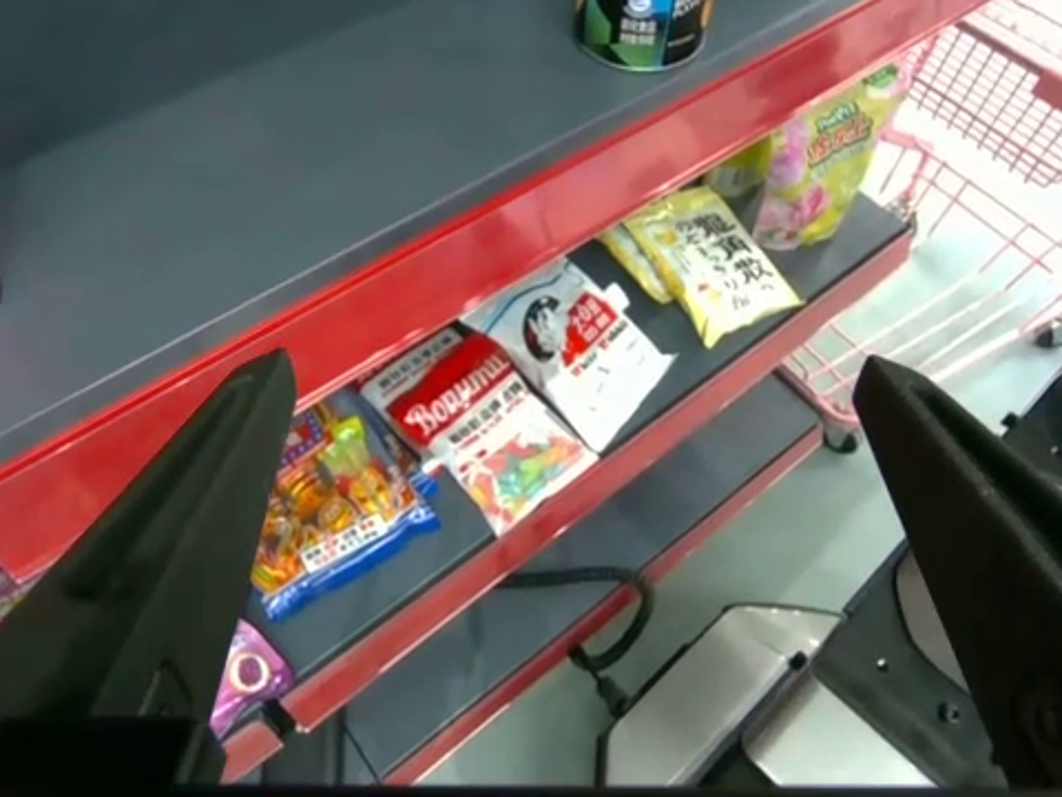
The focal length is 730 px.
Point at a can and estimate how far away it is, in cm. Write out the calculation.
Pixel: (667, 40)
Endpoints: (576, 35), (702, 35)
Span in pixels = 702 - 576 = 126 px
True span ≈ 6.2 cm
Distance from the camera = focal length · true span / span in pixels = 730 · 6.2 / 126 = 35.9 cm
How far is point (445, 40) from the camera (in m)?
0.367
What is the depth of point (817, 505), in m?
1.271
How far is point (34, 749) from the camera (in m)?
0.061
